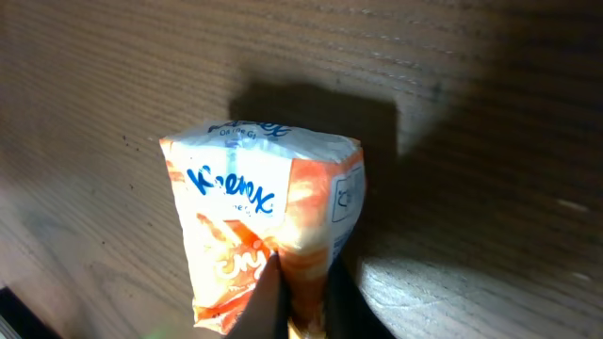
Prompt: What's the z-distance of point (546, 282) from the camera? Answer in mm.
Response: ~74 mm

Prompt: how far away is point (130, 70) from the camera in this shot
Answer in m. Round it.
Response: ~0.13 m

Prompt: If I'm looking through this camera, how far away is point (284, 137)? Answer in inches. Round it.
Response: ~3 in

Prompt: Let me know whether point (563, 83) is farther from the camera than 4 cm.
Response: yes

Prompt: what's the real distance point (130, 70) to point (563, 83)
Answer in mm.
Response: ~141 mm

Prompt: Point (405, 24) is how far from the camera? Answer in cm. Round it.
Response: ~7 cm

